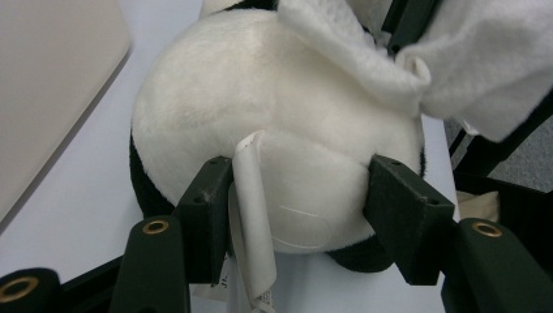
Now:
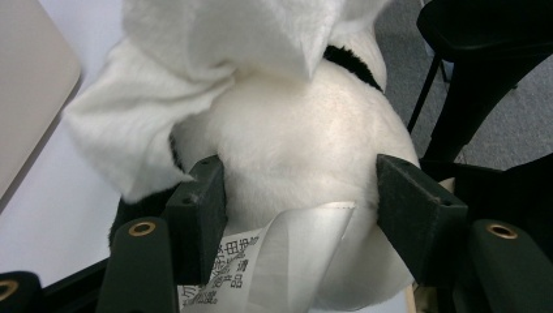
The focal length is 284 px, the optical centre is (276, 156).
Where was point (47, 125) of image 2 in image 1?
[93, 95]
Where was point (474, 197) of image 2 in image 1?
[520, 215]
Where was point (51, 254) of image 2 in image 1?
[92, 230]
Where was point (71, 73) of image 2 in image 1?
[120, 45]
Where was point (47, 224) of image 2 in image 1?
[89, 198]
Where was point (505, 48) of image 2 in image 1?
out of view
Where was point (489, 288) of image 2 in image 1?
on the gripper
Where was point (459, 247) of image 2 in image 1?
on the gripper
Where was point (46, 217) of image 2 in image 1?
[87, 189]
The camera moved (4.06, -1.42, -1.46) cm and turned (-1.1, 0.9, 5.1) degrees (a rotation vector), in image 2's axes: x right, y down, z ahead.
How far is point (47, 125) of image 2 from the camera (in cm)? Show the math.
In image 1: (93, 95)
Lens distortion: small
Corrected for the turn = (93, 95) rotated by (1.1, -0.9, -5.1) degrees = (81, 106)
Shift in x = 81 − 47 = 34 px
Pixels from centre = 81 − 276 = -195 px
Depth = (focal length × move right − pixels from centre × move ahead) ÷ shift = (284 × 4.06 − (-195) × (-1.46)) ÷ 34 = (1153.04 − 284.7) ÷ 34 = 868.34 ÷ 34 = 25.5 cm
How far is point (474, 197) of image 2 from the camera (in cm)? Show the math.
In image 1: (520, 215)
Lens distortion: small
Corrected for the turn = (520, 215) rotated by (1.1, -0.9, -5.1) degrees = (516, 187)
Shift in x = 516 − 474 = 42 px
Pixels from centre = 516 − 276 = 240 px
Depth = (focal length × move right − pixels from centre × move ahead) ÷ shift = (284 × 4.06 − 240 × (-1.46)) ÷ 42 = (1153.04 − (-350.4)) ÷ 42 = 1503.44 ÷ 42 = 35.8 cm
